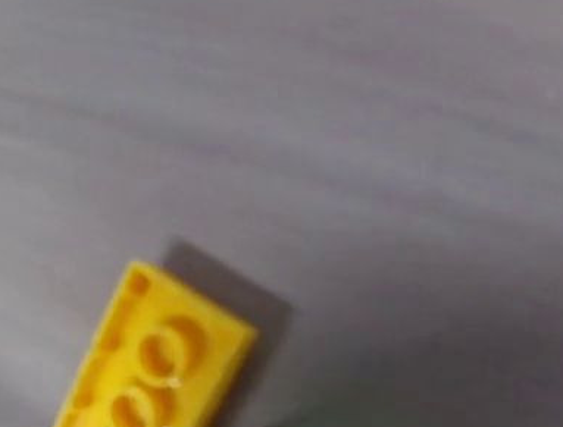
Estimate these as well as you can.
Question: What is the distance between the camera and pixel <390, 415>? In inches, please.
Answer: 5.0 in.

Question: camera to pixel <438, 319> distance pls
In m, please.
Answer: Somewhere near 0.127 m.

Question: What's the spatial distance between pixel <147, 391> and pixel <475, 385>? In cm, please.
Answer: About 7.3 cm.

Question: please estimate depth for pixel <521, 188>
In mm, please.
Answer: About 127 mm.

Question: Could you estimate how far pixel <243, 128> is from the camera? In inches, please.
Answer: The camera is 5.8 in from pixel <243, 128>.

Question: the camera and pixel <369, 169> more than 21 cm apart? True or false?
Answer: False.

